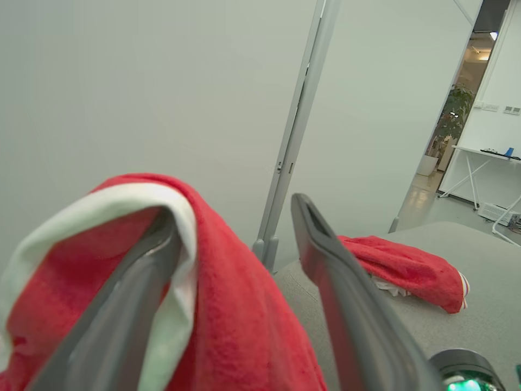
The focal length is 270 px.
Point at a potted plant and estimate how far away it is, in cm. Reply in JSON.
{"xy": [451, 122], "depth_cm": 363.4}
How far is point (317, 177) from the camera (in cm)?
90.4
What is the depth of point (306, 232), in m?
0.089
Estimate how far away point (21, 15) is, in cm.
35.7
